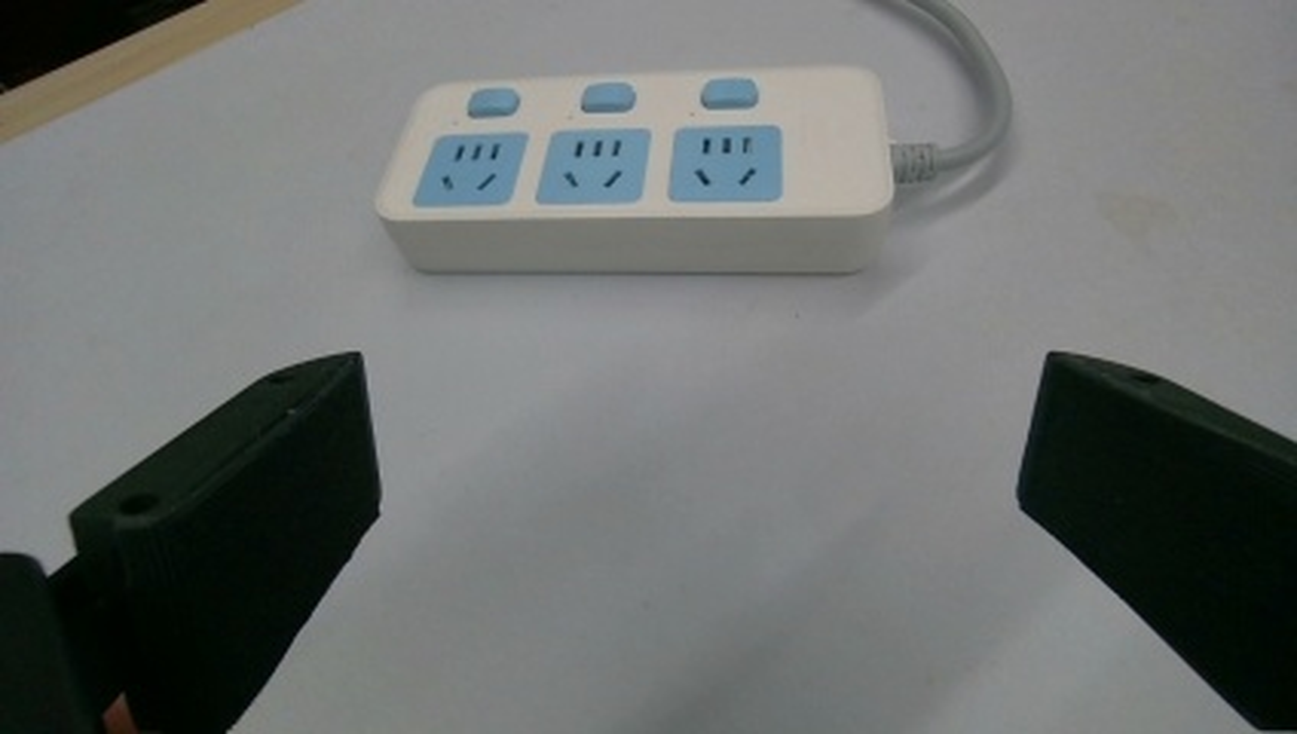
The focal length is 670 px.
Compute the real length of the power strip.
165 mm
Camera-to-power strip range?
211 mm
